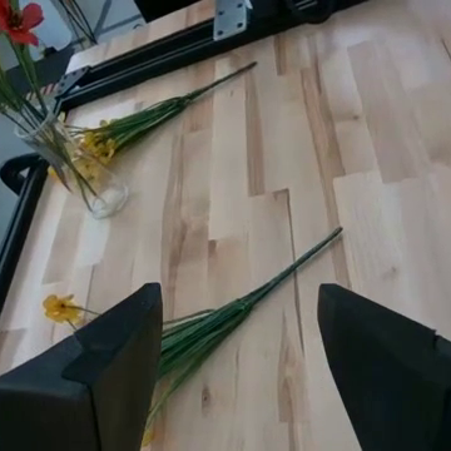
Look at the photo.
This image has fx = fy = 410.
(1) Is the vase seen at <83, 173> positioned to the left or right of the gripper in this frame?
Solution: Left.
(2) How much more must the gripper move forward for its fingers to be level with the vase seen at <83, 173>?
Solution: Around 0.369 m.
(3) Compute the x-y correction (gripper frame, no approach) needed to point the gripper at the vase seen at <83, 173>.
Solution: Left: 0.153 m; down: 0.045 m.
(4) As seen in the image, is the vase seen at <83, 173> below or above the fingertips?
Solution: Above.
